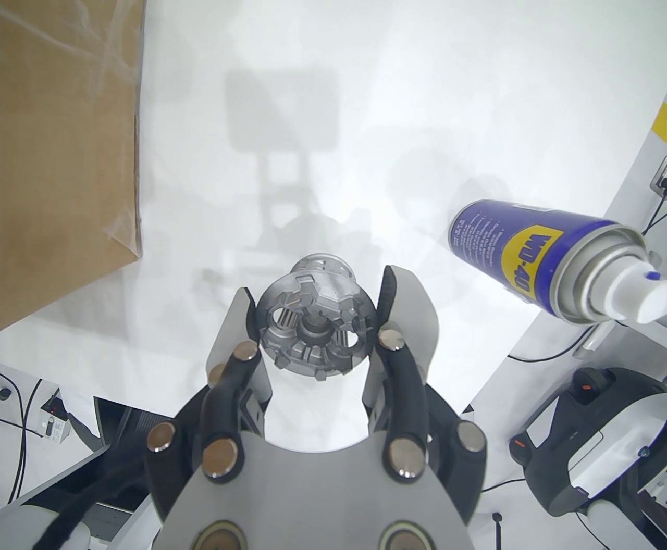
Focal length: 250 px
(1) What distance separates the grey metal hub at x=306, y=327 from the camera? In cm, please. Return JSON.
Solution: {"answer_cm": 12}
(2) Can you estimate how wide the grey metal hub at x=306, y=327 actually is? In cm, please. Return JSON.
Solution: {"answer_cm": 5}
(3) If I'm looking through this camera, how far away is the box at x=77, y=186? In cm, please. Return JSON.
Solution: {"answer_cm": 12}
